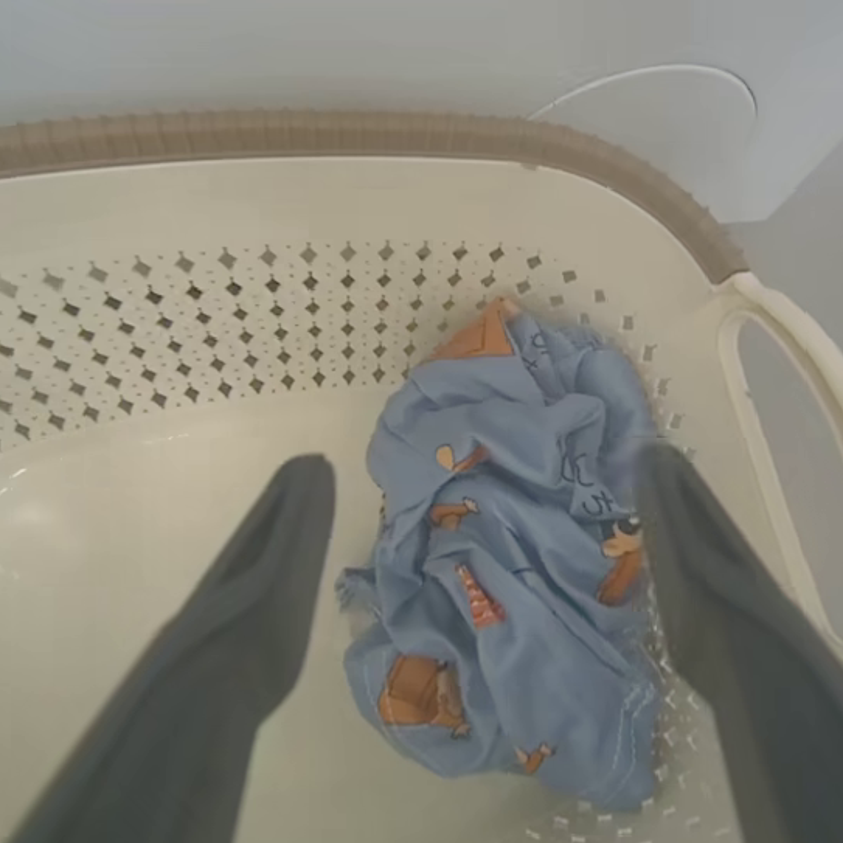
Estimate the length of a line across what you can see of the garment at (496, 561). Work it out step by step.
Actual size ≈ 15.7 cm
Endpoints: (492, 303), (500, 770)
Size in pixels = sqrt((500 - 492)^2 + (770 - 303)^2) = 467 px
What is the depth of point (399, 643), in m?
0.24
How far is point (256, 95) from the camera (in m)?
0.21
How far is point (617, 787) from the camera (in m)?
0.24
